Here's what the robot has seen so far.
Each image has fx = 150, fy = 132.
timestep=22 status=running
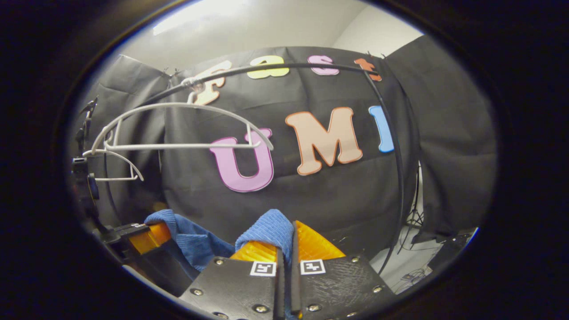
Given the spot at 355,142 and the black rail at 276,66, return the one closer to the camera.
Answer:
the black rail at 276,66
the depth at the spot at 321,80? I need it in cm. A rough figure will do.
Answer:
65 centimeters
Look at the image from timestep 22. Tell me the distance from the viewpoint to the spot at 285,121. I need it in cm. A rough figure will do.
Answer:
62 centimeters
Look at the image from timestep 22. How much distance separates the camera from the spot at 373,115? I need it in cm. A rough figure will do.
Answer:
64 centimeters
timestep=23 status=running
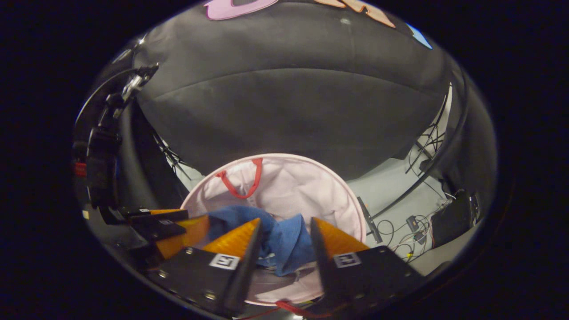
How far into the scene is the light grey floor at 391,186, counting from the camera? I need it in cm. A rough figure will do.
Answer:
76 centimeters
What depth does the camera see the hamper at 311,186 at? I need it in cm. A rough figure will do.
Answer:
35 centimeters
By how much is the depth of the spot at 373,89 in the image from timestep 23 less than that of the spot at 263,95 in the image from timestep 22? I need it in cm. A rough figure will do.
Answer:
28 centimeters
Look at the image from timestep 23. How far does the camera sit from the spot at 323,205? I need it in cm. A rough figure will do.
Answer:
33 centimeters
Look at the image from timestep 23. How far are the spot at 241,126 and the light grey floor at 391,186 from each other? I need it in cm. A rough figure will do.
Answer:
98 centimeters
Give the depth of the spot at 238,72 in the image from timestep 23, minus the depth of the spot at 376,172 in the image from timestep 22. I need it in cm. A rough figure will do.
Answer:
-31 centimeters
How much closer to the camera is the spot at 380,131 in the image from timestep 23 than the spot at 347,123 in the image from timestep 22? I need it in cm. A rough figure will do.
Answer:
13 centimeters
